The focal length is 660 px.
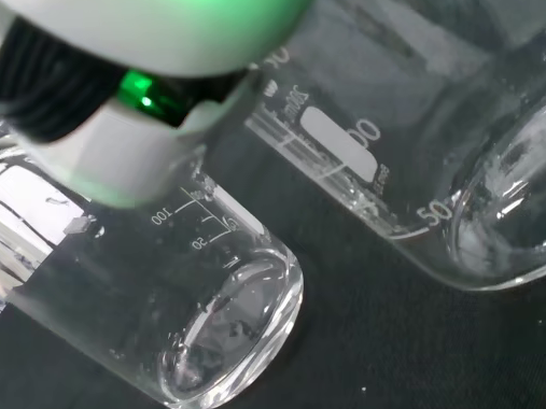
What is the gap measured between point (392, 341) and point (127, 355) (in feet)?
0.276

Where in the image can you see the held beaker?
(435, 134)

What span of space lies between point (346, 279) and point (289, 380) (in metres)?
0.034

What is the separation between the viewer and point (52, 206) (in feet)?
0.571

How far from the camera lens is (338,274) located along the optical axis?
19.9cm

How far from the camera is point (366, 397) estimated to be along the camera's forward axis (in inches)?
6.16

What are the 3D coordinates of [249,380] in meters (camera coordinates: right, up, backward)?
(-0.007, -0.051, -0.192)

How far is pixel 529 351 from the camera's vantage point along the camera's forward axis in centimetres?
13.3

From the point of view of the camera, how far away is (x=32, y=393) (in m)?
0.315

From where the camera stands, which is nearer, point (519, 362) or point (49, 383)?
point (519, 362)

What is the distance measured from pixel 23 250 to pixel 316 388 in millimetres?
86

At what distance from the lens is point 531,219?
0.152 m

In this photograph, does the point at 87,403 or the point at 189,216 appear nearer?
the point at 189,216

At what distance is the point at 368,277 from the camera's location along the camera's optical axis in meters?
0.188

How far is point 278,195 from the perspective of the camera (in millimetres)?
269

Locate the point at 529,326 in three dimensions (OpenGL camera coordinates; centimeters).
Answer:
(5.3, -2.5, -13.7)

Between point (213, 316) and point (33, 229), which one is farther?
point (213, 316)
